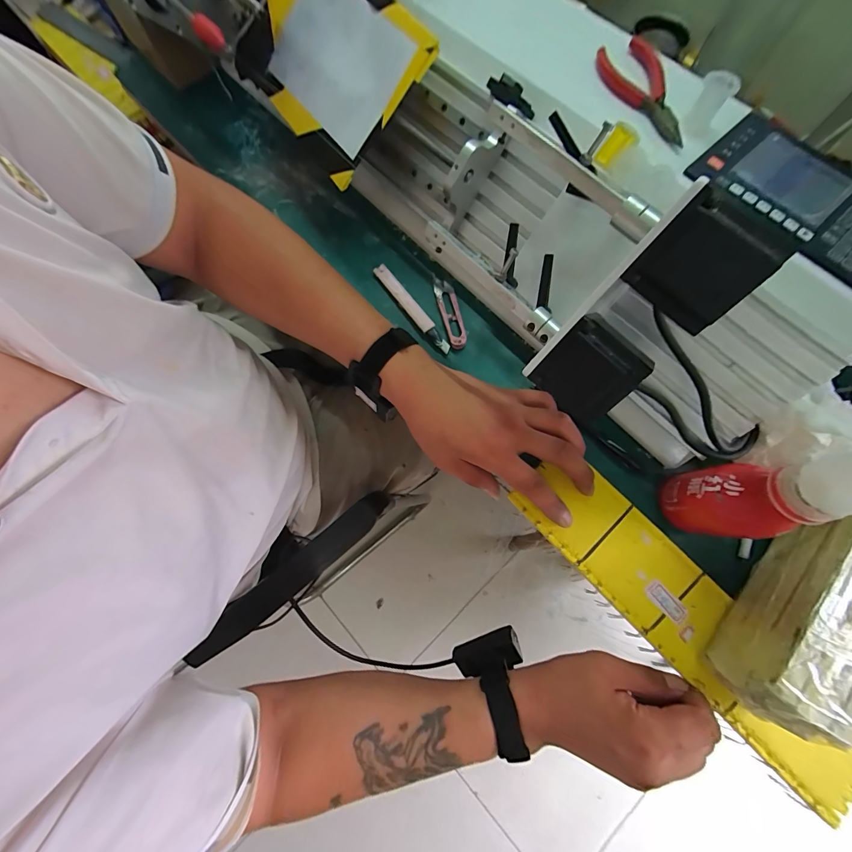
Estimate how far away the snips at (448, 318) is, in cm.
40.4
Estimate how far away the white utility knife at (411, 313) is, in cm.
40.3
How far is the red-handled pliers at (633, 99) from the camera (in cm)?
30.8
